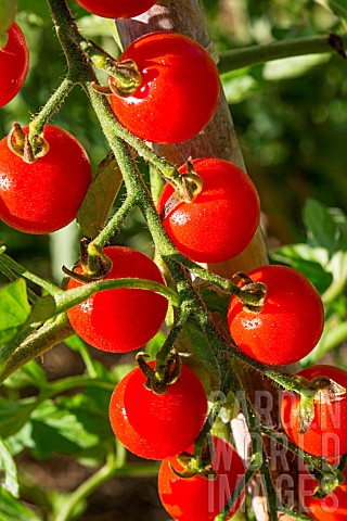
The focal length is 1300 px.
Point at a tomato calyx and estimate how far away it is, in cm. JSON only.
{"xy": [183, 190], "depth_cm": 34.7}
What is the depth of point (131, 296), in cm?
35.4
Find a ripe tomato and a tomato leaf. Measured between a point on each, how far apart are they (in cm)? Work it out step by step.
Ripe tomato: pixel (169, 88), depth ≈ 34.2 cm
Tomato leaf: pixel (100, 198), depth ≈ 37.4 cm
Difference in the image plane ≈ 3.4 cm
Depth difference = 37.4 − 34.2 = 3.2 cm
Distance = √(difference in the image plane² + depth difference²) = √(3.4² + 3.2²) = 4.7 cm
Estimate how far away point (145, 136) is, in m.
0.347
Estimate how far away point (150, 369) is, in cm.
35.8
